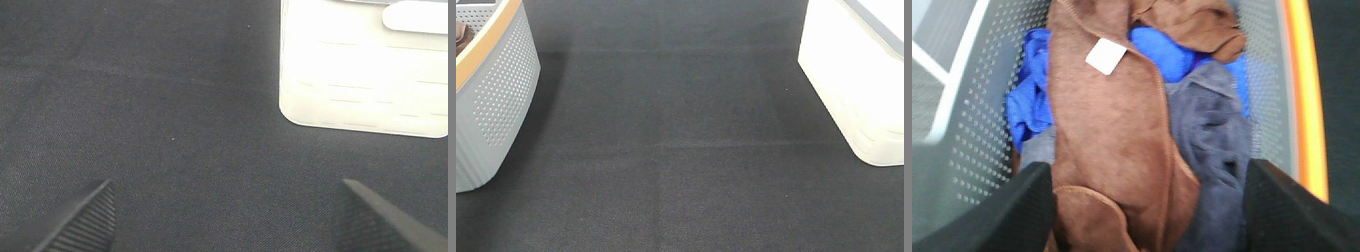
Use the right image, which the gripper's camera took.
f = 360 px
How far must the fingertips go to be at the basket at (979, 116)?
25.2 centimetres
